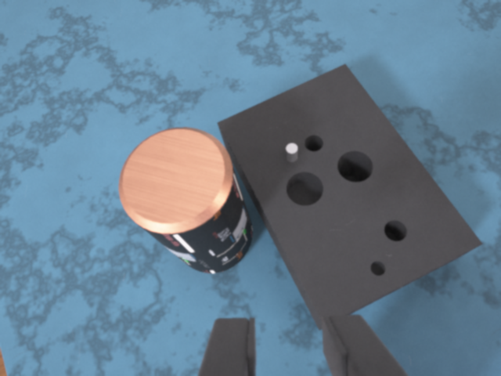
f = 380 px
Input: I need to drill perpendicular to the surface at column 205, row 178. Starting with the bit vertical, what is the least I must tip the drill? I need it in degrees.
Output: 0
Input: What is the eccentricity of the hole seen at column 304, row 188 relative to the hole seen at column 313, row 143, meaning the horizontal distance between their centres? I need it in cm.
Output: 4
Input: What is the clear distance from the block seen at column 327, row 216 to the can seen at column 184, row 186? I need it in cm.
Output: 1
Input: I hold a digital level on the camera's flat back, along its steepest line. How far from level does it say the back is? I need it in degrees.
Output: 24
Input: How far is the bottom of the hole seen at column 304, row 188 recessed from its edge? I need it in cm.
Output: 2
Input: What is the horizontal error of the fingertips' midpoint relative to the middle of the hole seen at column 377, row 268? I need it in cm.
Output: 7
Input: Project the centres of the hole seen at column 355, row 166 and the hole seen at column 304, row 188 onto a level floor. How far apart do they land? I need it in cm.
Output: 4
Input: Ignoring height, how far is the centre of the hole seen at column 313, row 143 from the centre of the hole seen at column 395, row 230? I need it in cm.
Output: 9
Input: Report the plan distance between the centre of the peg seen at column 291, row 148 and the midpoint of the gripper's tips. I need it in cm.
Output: 13
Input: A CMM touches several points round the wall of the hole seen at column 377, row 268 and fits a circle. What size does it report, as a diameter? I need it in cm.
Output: 1
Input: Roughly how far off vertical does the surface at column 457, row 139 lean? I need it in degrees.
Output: 90
